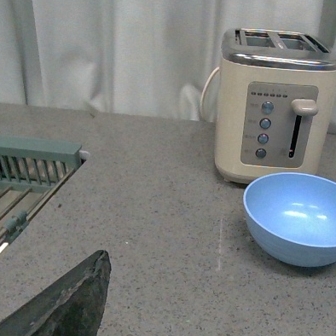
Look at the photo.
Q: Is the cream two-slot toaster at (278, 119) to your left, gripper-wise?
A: no
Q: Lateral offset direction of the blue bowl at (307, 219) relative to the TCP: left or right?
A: Right.
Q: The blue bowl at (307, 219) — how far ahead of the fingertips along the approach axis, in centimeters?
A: Estimated 27.5 cm.
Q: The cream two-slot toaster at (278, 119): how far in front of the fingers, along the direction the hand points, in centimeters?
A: Estimated 33.9 cm.
